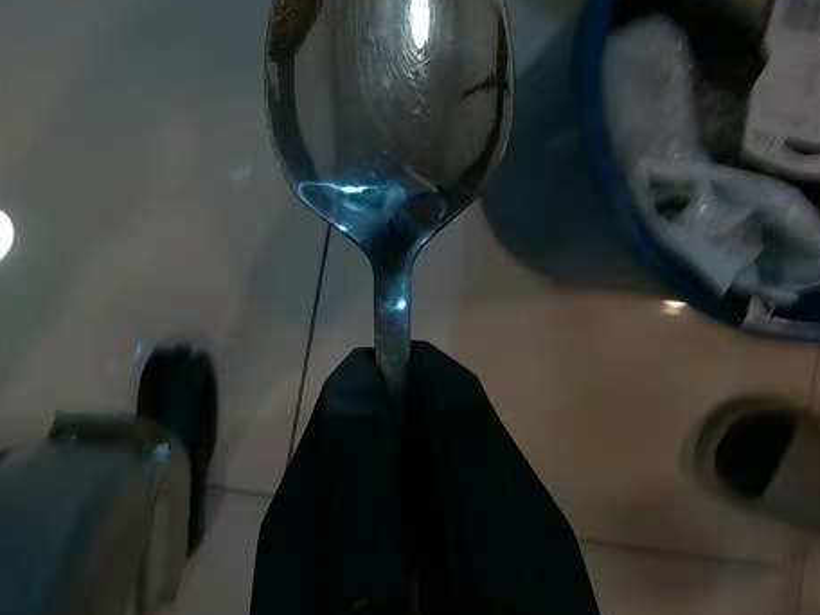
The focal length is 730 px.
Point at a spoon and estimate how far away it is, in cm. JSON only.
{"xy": [391, 35], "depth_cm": 11.1}
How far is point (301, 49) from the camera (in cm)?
11.5
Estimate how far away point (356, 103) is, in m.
0.114
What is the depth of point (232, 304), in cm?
66.1
